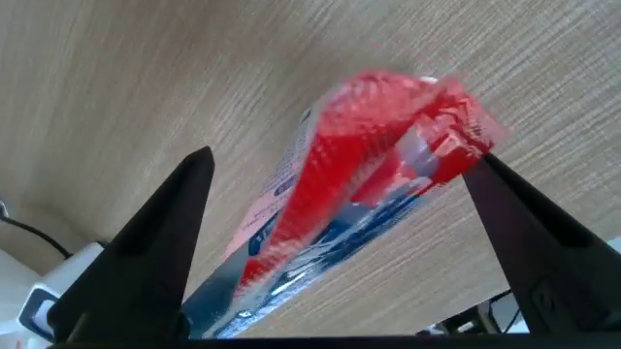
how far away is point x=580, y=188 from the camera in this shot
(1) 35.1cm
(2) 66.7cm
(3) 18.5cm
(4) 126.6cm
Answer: (3) 18.5cm
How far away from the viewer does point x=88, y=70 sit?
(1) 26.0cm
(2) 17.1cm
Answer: (1) 26.0cm
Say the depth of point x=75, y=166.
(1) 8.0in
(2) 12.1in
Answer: (2) 12.1in
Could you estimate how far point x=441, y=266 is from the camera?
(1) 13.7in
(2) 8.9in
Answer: (2) 8.9in
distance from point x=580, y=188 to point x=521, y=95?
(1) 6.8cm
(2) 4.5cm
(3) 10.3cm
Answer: (1) 6.8cm
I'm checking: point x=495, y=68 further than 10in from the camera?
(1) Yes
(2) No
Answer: (2) No
